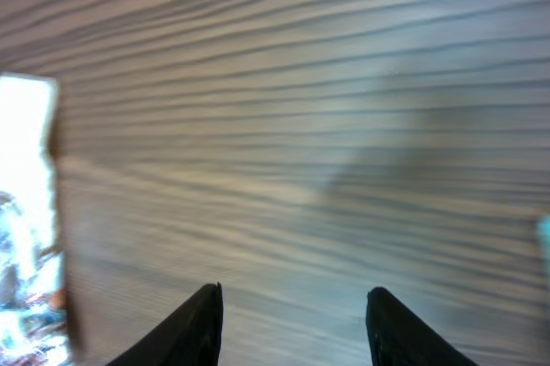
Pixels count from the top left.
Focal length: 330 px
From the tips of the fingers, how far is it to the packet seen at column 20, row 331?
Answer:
~0.256m
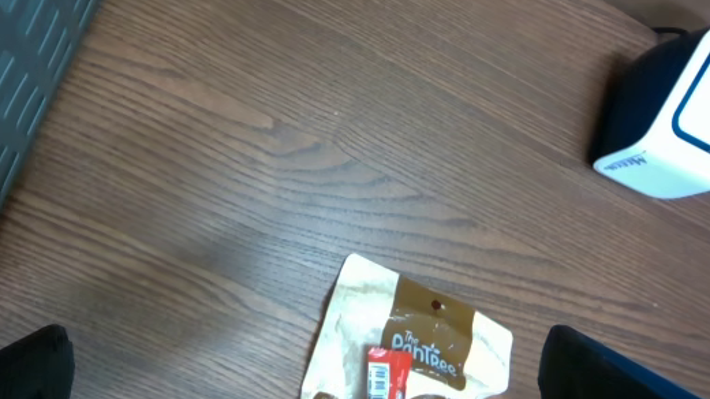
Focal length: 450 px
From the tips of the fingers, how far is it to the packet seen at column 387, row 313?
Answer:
~0.244m
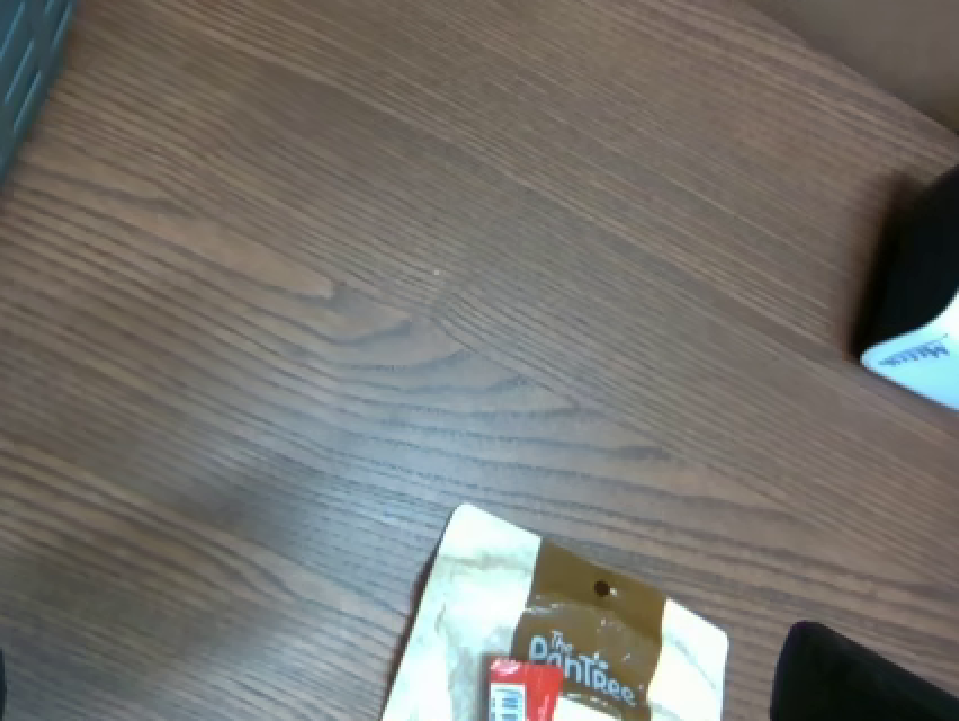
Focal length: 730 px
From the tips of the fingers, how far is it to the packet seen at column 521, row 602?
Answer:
~0.244m
